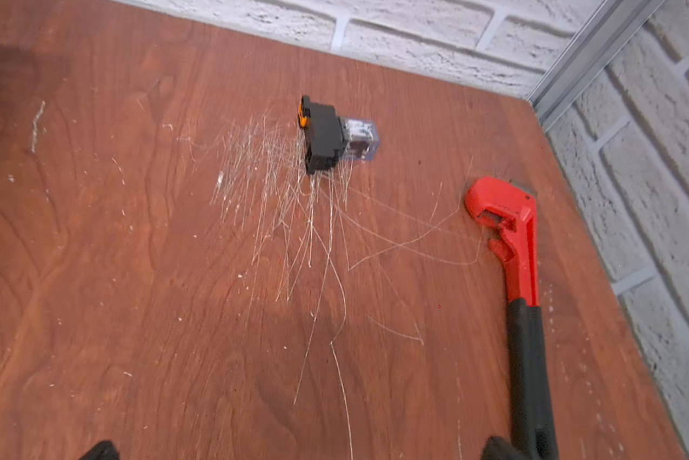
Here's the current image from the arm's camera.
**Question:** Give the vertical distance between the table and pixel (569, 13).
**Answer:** It's 72mm up.

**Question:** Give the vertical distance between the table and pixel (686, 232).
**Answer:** It's 25mm up.

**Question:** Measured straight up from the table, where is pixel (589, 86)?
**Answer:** Its height is 18mm.

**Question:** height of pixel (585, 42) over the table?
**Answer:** Its height is 52mm.

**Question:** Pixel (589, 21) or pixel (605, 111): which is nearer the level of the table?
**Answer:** Pixel (605, 111) is lower.

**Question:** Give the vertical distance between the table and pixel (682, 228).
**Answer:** It's 24mm up.

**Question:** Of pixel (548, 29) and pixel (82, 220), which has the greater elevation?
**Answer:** Pixel (548, 29) is higher.

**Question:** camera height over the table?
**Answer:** It's 221mm up.

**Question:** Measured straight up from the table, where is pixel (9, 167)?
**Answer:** It's 0mm up.

